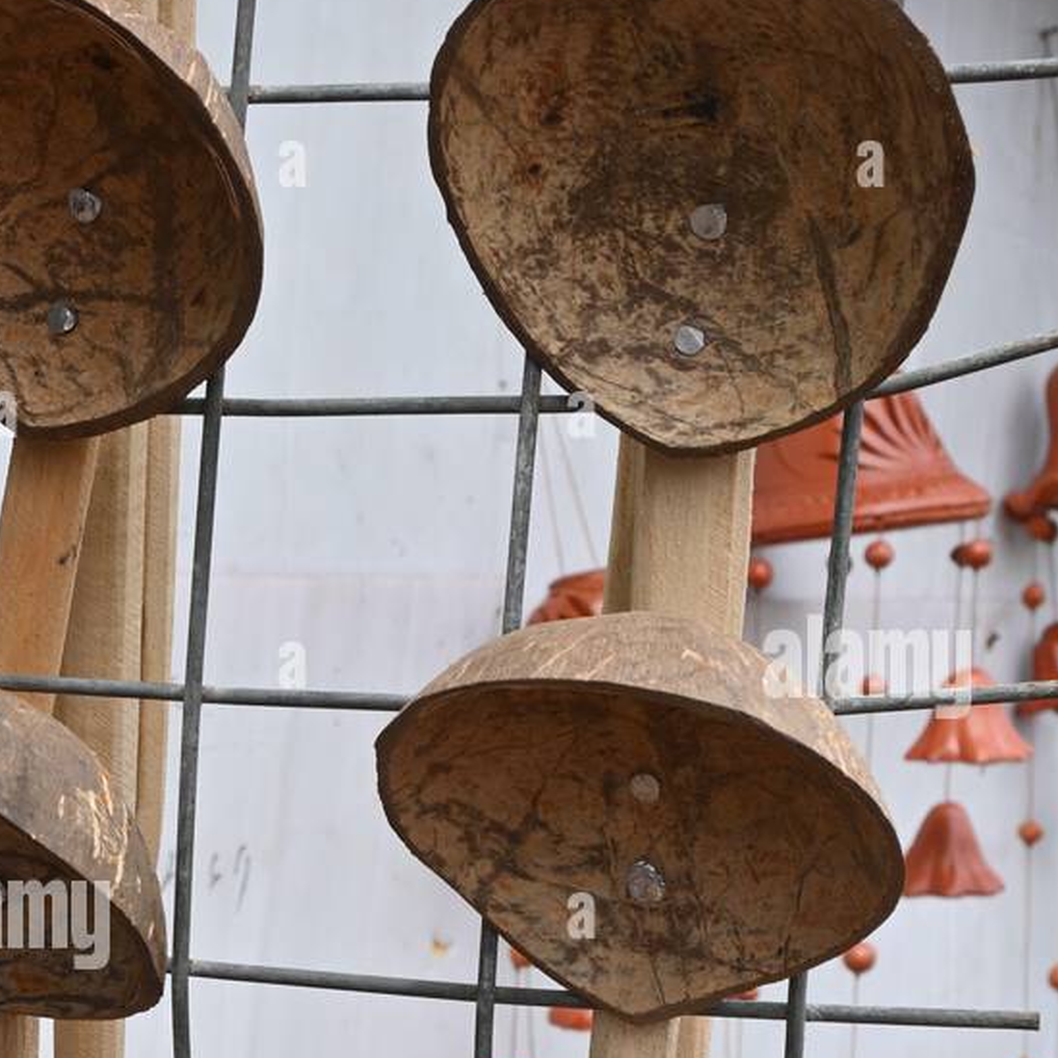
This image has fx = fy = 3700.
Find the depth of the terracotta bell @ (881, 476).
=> 1304 mm.
